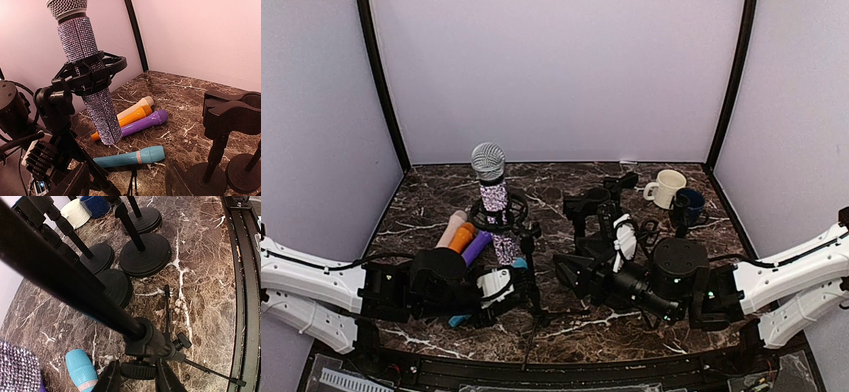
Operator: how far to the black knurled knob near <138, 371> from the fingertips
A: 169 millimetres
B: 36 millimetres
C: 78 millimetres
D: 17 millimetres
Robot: D: 17 millimetres
